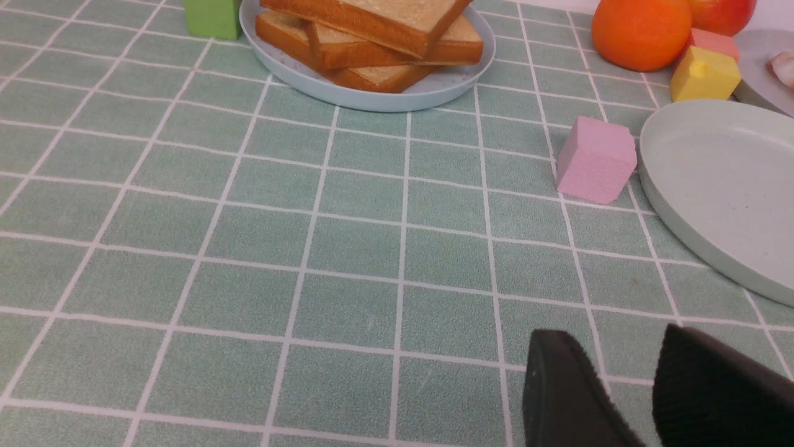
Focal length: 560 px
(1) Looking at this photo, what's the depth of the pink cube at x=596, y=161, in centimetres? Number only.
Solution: 32.0
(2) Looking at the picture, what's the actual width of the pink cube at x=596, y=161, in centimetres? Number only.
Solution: 4.3
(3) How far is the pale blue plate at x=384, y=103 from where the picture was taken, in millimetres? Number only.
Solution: 363
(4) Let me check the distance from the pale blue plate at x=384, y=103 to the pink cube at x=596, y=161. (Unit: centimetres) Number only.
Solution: 13.6
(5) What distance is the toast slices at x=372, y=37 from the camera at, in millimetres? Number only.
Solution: 354
